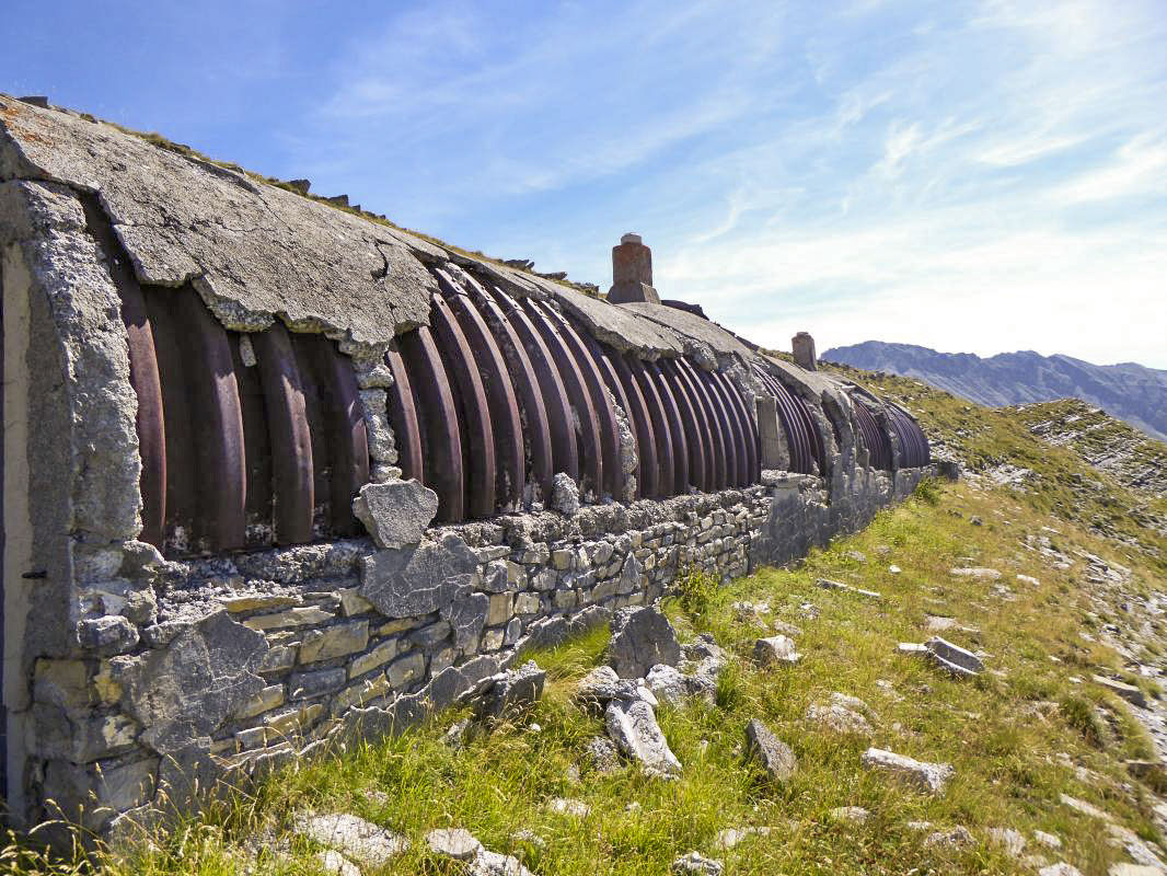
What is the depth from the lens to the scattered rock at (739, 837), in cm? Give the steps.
Opposite edges: (716, 840), (770, 831)
Real size parallel to the image plane ~ 28.0 cm
Apparent size = sqrt((770 - 716)**2 + (840 - 831)**2) = 55 px
Focal length ~ 690 px
Distance from the camera = focal length * real size / apparent size = 690 * 28.0 / 55 = 351.3 cm
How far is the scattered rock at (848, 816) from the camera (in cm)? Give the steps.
Opposite edges: (830, 812), (869, 816)
Real size parallel to the image plane ~ 22.1 cm
Apparent size = sqrt((869 - 830)**2 + (816 - 812)**2) = 39 px
Distance from the camera = focal length * real size / apparent size = 690 * 22.1 / 39 = 391.0 cm
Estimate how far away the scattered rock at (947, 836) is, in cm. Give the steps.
Opposite edges: (925, 841), (971, 834)
Real size parallel to the image plane ~ 25.4 cm
Apparent size = sqrt((971 - 925)**2 + (841 - 834)**2) = 47 px
Distance from the camera = focal length * real size / apparent size = 690 * 25.4 / 47 = 372.9 cm
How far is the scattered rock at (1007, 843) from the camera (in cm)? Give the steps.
Opposite edges: (991, 828), (1021, 854)
Real size parallel to the image plane ~ 22.7 cm
Apparent size = sqrt((1021 - 991)**2 + (854 - 828)**2) = 40 px
Distance from the camera = focal length * real size / apparent size = 690 * 22.7 / 40 = 391.6 cm
